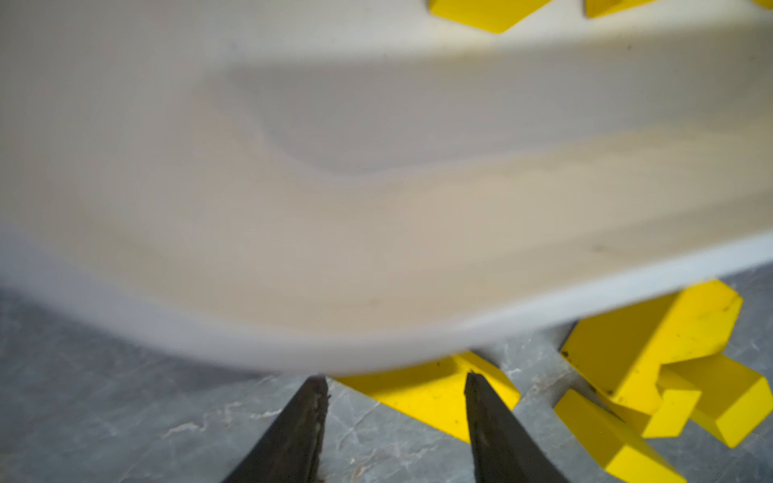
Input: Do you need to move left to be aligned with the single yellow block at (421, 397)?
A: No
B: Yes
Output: A
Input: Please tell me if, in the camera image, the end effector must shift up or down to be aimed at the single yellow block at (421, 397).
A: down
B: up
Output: A
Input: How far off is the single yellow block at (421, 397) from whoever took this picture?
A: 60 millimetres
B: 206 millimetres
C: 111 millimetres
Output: C
